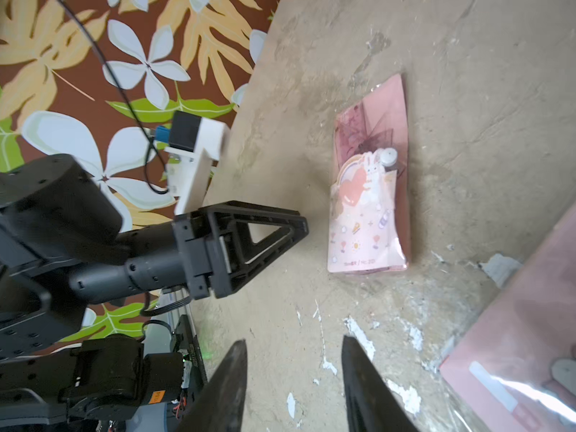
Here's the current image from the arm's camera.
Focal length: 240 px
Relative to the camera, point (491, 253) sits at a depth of 138mm.
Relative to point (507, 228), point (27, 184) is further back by 23mm.
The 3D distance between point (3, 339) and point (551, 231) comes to 357mm.
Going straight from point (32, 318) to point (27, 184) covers 94mm.
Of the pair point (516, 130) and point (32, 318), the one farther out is point (32, 318).
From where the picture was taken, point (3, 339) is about 182mm away.
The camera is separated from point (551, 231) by 121mm.
